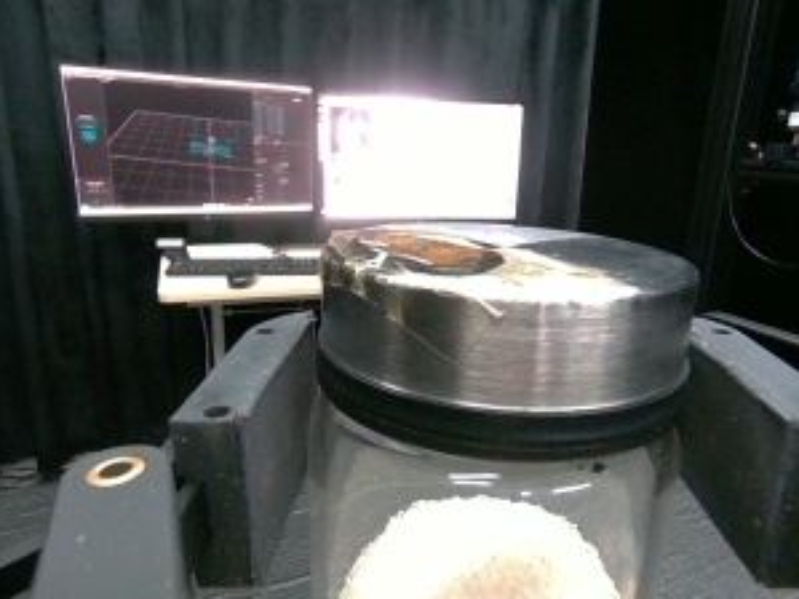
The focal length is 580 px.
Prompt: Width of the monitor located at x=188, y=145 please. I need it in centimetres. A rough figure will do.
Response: 40 centimetres

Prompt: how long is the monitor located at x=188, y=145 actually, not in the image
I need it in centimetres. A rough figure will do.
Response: 67 centimetres

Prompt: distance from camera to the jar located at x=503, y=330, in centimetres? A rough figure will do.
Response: 7 centimetres

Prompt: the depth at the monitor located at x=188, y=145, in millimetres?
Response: 1708 millimetres

